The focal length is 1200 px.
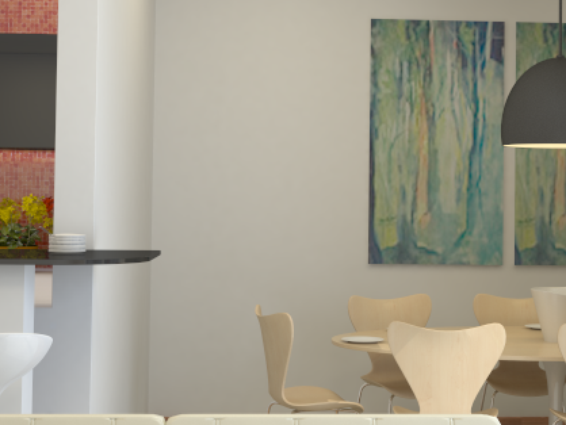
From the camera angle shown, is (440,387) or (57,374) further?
(440,387)

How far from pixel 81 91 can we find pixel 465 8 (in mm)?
3257

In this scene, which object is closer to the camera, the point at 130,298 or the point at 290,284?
the point at 130,298

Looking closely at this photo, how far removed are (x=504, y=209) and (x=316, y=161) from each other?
3.93 ft

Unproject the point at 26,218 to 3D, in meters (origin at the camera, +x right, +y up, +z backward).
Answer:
(-1.54, -0.03, -7.30)

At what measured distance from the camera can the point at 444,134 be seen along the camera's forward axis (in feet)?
24.0

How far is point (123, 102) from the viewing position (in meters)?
5.75

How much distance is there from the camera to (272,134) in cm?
732

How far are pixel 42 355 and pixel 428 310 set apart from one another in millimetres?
3243

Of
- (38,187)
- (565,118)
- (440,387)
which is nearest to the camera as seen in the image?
(440,387)

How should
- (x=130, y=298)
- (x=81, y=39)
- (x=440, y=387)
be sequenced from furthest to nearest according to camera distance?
(x=130, y=298), (x=440, y=387), (x=81, y=39)

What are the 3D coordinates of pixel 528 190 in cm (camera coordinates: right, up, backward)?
(152, 14, -732)

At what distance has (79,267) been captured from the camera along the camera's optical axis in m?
4.83

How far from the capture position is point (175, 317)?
24.0ft

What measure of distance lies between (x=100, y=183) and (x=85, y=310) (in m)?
0.54

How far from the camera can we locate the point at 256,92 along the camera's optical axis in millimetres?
7310

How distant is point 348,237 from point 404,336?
85.5 inches

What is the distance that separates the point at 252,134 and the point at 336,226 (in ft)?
2.49

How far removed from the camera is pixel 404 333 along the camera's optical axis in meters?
5.19

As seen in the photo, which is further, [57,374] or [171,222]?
[171,222]

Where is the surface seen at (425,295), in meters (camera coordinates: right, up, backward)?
(0.80, -0.46, -6.69)

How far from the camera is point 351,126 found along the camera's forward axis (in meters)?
7.32

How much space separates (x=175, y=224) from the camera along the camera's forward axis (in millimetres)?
7315
